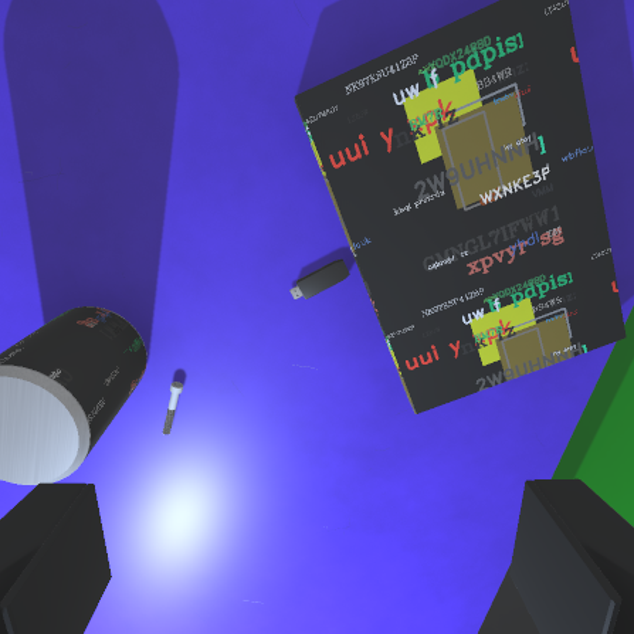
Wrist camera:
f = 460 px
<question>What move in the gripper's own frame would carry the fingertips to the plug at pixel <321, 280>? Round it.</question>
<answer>Expressed in the hand's own frame, the displacement to the plug at pixel <321, 280> is 0.01 meters right, 0.00 meters up and 0.24 meters forward.</answer>
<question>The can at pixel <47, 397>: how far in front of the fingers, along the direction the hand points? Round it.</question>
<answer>The remaining forward travel before the fingers are even with the can at pixel <47, 397> is 0.14 meters.</answer>
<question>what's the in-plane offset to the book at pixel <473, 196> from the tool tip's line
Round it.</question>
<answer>The gripper is lined up with the book at pixel <473, 196> once it moves 0.10 meters right and 0.06 meters up.</answer>
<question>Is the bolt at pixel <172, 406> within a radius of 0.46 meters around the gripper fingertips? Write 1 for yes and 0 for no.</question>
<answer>1</answer>
